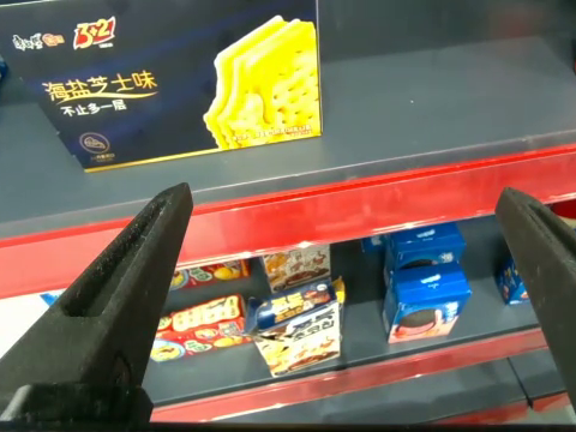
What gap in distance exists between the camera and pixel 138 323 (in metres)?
0.089

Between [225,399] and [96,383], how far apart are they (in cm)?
54.6

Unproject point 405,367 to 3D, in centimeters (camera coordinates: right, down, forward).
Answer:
(17.6, 22.8, 57.5)

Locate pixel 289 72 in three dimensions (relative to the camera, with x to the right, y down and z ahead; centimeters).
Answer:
(0.2, -8.5, 23.3)

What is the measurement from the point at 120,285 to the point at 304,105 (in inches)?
7.56

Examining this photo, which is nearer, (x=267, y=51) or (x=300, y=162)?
(x=267, y=51)

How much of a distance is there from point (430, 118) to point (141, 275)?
242 millimetres

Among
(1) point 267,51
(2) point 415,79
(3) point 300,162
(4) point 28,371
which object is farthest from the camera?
(2) point 415,79

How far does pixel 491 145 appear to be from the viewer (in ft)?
0.825

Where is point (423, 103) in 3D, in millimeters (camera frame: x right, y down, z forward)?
(100, -83, 284)

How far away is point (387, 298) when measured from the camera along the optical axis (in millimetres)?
559

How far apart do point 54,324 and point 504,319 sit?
64.2 cm

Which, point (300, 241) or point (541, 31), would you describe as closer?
point (300, 241)

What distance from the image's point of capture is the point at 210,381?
1.883 feet

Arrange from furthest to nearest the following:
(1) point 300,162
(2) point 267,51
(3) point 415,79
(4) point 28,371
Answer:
(3) point 415,79, (1) point 300,162, (2) point 267,51, (4) point 28,371

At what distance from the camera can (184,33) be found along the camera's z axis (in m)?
0.211

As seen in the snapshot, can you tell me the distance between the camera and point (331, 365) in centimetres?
57.0

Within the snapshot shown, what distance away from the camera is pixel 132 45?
0.212 metres

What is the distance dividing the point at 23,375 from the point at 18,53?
0.660 feet

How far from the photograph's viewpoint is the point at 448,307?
504 mm

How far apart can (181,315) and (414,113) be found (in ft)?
1.385

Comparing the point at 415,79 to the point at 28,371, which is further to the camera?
the point at 415,79

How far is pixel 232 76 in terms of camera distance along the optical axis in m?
0.232
